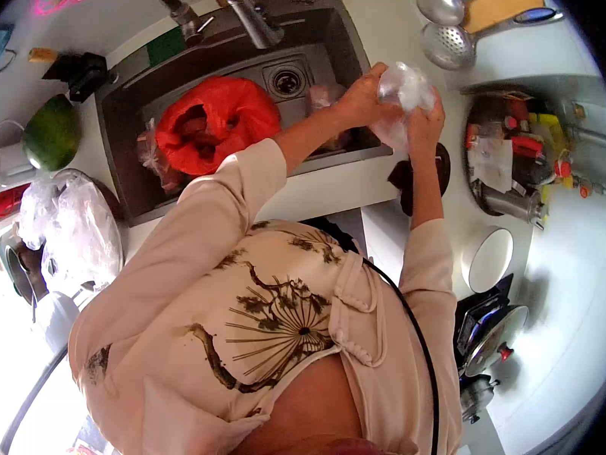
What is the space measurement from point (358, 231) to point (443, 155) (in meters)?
0.921

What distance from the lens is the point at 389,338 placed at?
196mm

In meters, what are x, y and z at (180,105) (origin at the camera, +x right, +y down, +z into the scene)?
(-0.280, -0.291, 0.432)

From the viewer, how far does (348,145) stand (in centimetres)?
61.1

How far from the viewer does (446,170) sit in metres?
0.447

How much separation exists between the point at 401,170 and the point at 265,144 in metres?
0.333

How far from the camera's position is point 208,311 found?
5.51 inches

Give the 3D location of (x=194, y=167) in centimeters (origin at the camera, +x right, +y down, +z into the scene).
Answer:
(-24.8, -14.0, 48.3)

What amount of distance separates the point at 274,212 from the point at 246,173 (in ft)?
0.777

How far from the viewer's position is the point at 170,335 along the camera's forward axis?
0.114 metres

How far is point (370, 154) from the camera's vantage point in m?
0.474

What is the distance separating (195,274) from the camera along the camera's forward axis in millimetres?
161

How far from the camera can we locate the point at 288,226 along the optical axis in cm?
40.8

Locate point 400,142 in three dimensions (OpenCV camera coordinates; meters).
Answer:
(0.189, -0.161, 0.393)

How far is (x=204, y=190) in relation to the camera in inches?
9.85
